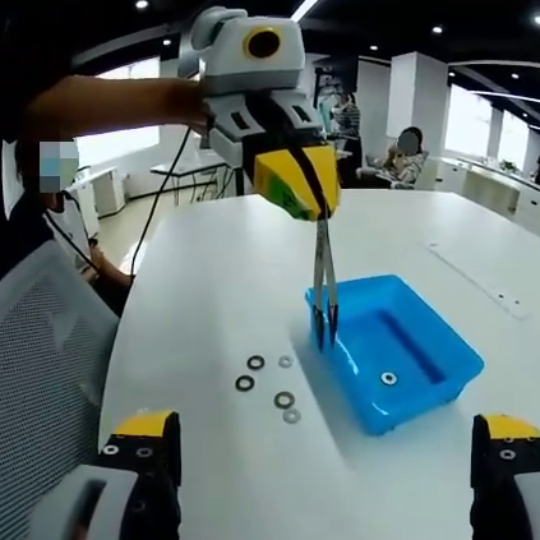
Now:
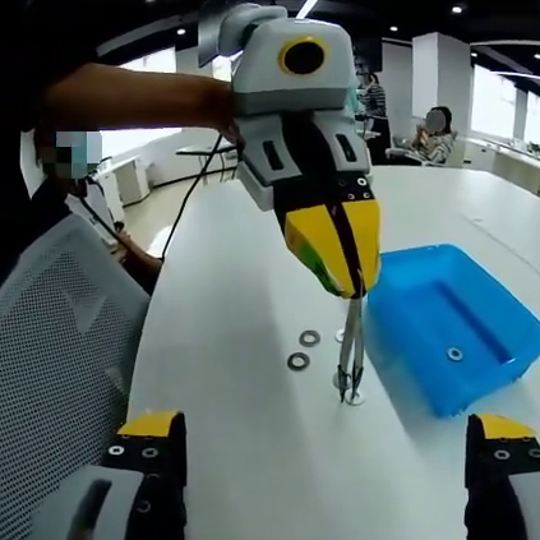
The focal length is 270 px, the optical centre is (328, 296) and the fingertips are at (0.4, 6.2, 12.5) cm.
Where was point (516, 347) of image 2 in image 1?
[450, 372]
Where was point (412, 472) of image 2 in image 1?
[343, 485]
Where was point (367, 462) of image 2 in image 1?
[301, 475]
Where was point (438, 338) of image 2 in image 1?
[374, 364]
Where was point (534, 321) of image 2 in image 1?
[465, 346]
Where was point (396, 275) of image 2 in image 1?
[342, 304]
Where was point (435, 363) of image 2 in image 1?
[369, 387]
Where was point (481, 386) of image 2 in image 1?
[411, 407]
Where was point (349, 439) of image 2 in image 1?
[287, 456]
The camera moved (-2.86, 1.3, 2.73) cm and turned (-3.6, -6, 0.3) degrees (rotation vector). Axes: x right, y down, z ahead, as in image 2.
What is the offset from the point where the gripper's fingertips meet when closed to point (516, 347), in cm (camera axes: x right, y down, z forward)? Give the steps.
In image 1: (450, 372)
Lens distortion: too large to triangulate
Depth ≈ 21.2 cm
Right of the camera ≈ 18.2 cm
Down from the camera ≈ 4.9 cm
From the fingertips = (right, down, depth) - fingertips = (18.2, 4.9, 21.2) - (0.4, 6.2, 12.5) = (17.8, -1.3, 8.7) cm
Is that point where the fingertips would close? no
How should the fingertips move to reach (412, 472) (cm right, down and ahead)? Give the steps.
In image 1: (343, 485)
Lens distortion: too large to triangulate
Depth ≈ 15.2 cm
Right of the camera ≈ 5.9 cm
Down from the camera ≈ 12.2 cm
From the fingertips = (right, down, depth) - fingertips = (5.9, 12.2, 15.2) - (0.4, 6.2, 12.5) = (5.5, 6.0, 2.7) cm
Is that point where the fingertips would close? no
